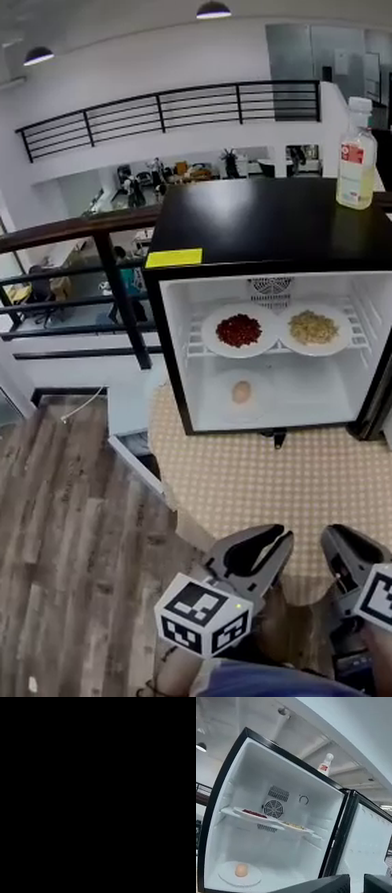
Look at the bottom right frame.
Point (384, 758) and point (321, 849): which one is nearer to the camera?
Point (321, 849).
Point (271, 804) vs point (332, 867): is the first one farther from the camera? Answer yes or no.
Yes.
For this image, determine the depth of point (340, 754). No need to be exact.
3.93 m.
